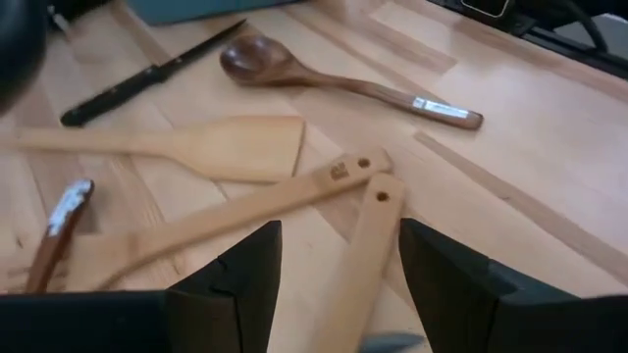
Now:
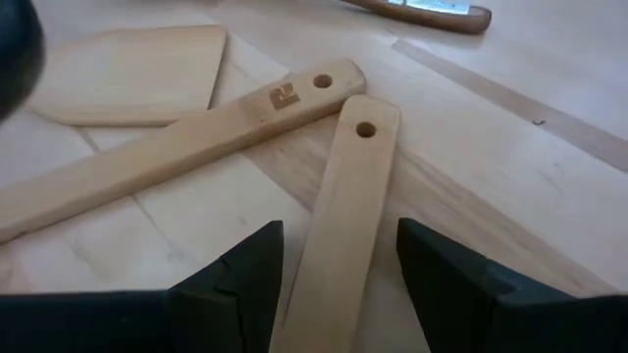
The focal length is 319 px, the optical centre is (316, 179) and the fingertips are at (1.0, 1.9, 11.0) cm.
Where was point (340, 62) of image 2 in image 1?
[375, 149]
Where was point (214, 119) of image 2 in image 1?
[296, 184]
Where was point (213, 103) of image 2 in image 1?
[295, 172]
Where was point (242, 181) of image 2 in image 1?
[311, 223]
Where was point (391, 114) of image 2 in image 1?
[398, 187]
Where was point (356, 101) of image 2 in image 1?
[378, 178]
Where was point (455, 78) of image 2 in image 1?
[454, 163]
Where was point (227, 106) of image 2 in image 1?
[304, 176]
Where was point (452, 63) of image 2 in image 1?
[453, 151]
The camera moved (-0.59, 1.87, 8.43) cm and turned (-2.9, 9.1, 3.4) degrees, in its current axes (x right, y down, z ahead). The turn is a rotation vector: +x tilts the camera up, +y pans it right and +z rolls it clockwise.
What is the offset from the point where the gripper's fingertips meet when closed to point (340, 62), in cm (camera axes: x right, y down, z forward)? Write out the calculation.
Same point in image 1: (375, 149)
Lens distortion: small
Corrected for the turn = (375, 149) rotated by (2.9, -9.1, -3.4) degrees = (322, 131)
Parallax in y = 131 − 62 = 69 px
Pixels from centre = 131 − 179 = -48 px
Depth = (focal length × move down − pixels from centre × move ahead) / parallax = (319 × 1.87 − (-48) × 8.43) / 69 = (596.53 − (-404.64)) / 69 = 1001.17 / 69 = 14.5 cm
Right of the camera = (x − centre x) × depth / focal length = (340 − 316) × 14.5 / 319 = 1.1 cm
Down from the camera = (y − centre y) × depth / focal length = (62 − 179) × 14.5 / 319 = -5.3 cm
From the fingertips = (right, down, depth) − fingertips = (1.1, -5.3, 14.5) − (1.0, 1.9, 11.0) = (0.1, -7.2, 3.5) cm
Would the fingertips close on that exact spot? no
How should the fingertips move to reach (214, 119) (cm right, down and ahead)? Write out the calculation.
Same point in image 1: (296, 184)
Lens distortion: small
Corrected for the turn = (296, 184) rotated by (2.9, -9.1, -3.4) degrees = (244, 170)
Parallax in y = 170 − 119 = 51 px
Pixels from centre = 170 − 179 = -9 px
Depth = (focal length × move down − pixels from centre × move ahead) / parallax = (319 × 1.87 − (-9) × 8.43) / 51 = (596.53 − (-75.87)) / 51 = 672.4 / 51 = 13.2 cm
Right of the camera = (x − centre x) × depth / focal length = (214 − 316) × 13.2 / 319 = -4.2 cm
Down from the camera = (y − centre y) × depth / focal length = (119 − 179) × 13.2 / 319 = -2.5 cm
From the fingertips = (right, down, depth) − fingertips = (-4.2, -2.5, 13.2) − (1.0, 1.9, 11.0) = (-5.2, -4.4, 2.2) cm
Would the fingertips close on that exact spot? no
